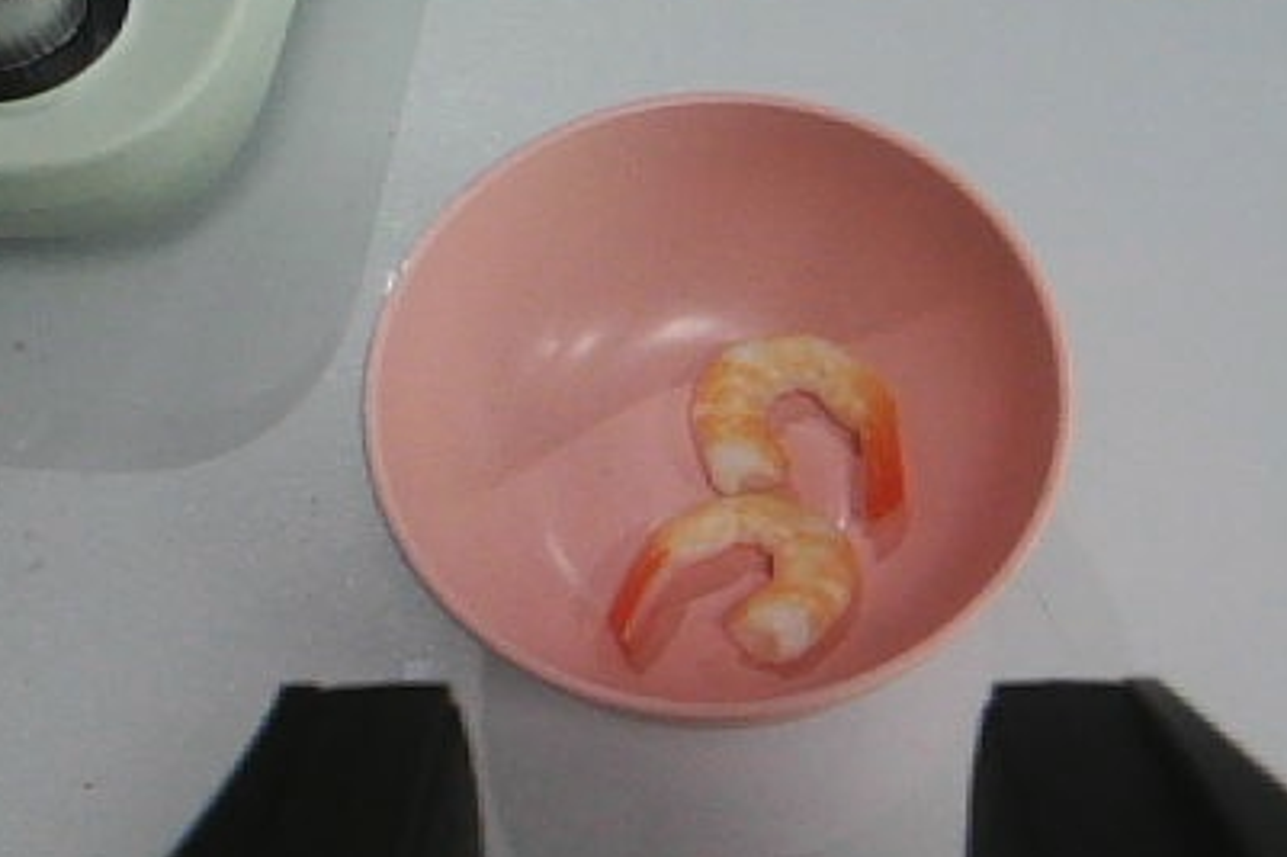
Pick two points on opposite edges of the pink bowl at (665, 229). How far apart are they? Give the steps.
Actual span: about 13.3 cm
Edge pixels: (367, 409), (1067, 409)
Apparent span = 1067 - 367 = 700 px
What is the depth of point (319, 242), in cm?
39.1
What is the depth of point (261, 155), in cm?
40.4
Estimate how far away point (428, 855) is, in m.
0.094
